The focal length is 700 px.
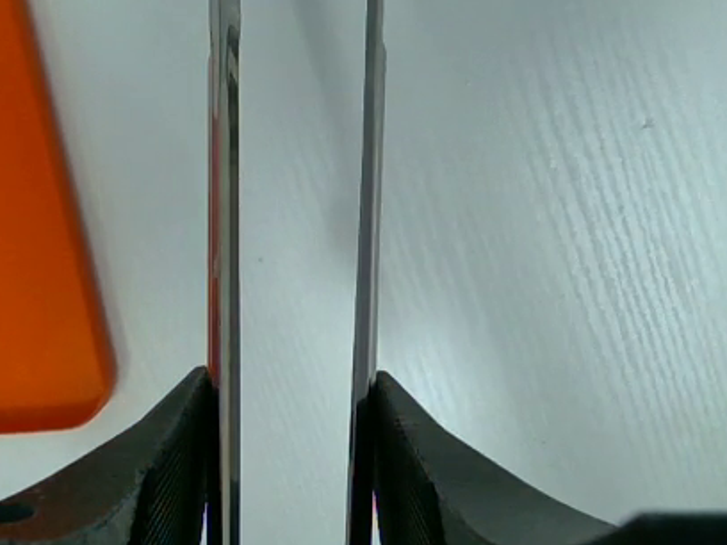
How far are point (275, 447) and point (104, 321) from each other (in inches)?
3.29

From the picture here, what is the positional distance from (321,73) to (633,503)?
19.1cm

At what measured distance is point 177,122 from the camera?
0.799 feet

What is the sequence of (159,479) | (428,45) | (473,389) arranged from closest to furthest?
(159,479) → (428,45) → (473,389)

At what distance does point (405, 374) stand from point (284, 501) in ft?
0.246

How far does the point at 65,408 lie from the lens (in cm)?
27.5

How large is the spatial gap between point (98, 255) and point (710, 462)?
235 mm

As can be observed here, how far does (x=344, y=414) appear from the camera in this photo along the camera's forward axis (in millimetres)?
265

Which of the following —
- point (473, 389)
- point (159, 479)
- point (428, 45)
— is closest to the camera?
point (159, 479)

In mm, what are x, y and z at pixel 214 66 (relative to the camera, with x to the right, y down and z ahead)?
(-51, -70, 237)

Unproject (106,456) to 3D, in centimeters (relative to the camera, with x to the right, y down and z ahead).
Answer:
(-3.6, 2.6, 9.3)

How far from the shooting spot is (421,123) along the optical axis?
23.6 centimetres

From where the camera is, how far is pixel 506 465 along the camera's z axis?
0.863 ft

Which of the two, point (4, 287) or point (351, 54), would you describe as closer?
point (351, 54)

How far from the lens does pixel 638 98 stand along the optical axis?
0.228m

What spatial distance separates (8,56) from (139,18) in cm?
5.1

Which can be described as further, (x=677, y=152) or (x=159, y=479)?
(x=677, y=152)

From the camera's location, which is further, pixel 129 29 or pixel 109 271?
pixel 109 271

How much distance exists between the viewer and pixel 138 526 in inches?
2.91

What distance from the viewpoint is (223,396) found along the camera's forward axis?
26.6 centimetres

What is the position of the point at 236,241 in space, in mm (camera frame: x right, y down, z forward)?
(-47, -11, 252)

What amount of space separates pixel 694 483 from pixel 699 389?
0.037m

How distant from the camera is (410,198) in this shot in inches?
9.53
